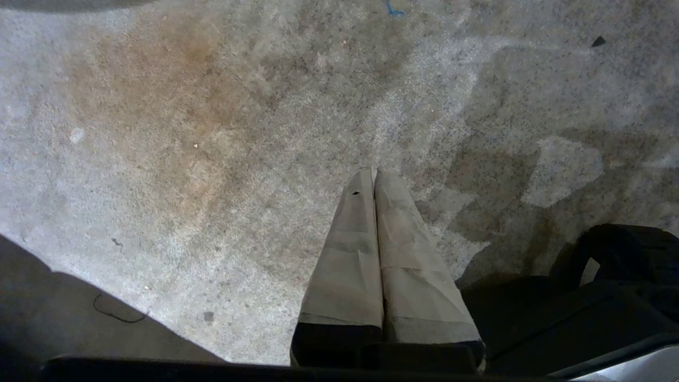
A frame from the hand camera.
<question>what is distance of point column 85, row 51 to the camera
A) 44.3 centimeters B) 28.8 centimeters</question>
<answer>A)</answer>
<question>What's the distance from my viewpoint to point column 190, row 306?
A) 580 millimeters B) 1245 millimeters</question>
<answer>A)</answer>
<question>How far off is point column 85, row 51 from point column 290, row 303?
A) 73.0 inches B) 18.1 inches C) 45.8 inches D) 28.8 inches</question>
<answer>B)</answer>
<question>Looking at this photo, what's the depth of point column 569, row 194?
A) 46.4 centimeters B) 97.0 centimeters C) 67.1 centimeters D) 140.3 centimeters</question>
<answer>A)</answer>
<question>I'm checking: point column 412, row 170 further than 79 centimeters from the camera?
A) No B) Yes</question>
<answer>A)</answer>
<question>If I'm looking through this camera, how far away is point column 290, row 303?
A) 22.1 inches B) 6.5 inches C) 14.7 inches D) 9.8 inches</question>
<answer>A)</answer>
